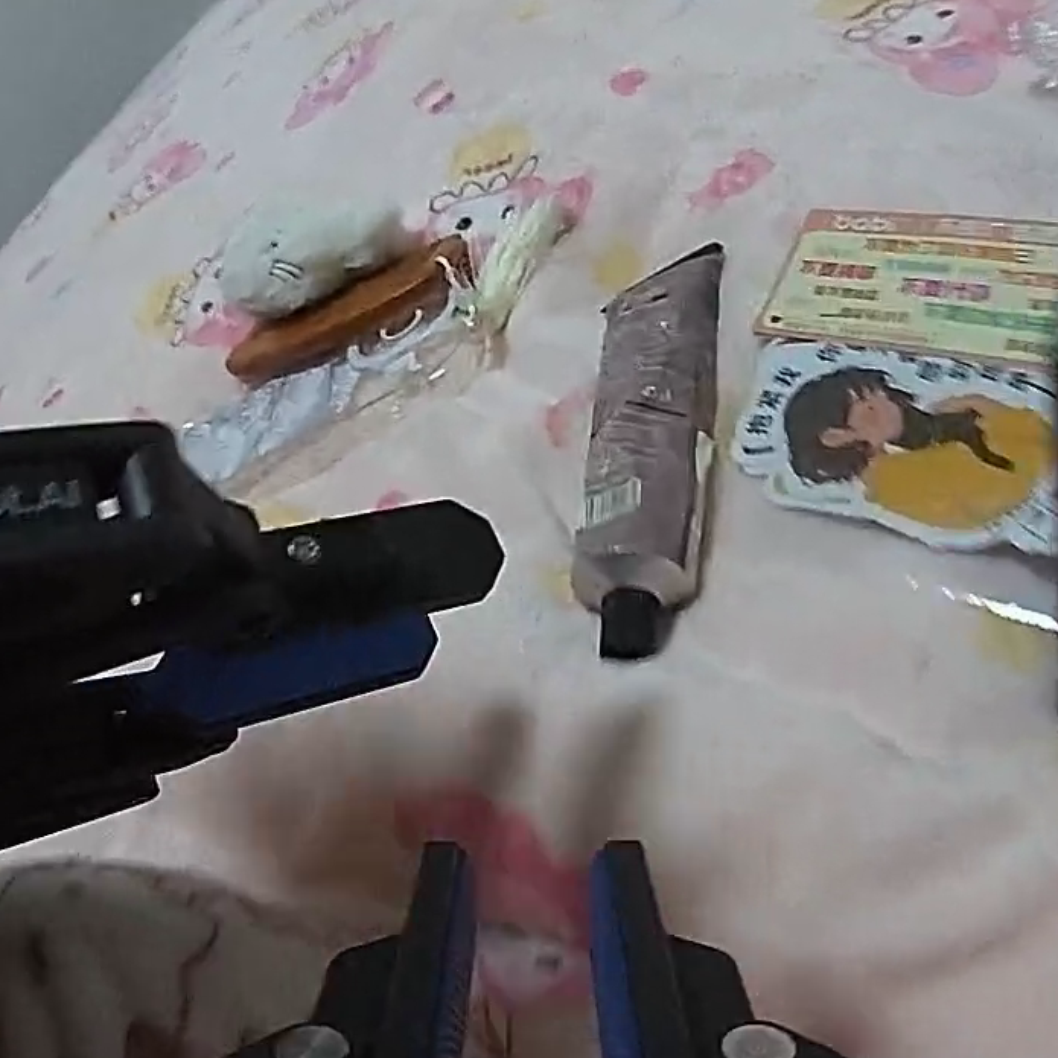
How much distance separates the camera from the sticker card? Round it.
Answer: 0.22 m
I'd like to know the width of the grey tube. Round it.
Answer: 0.03 m
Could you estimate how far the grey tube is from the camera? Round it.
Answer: 0.24 m
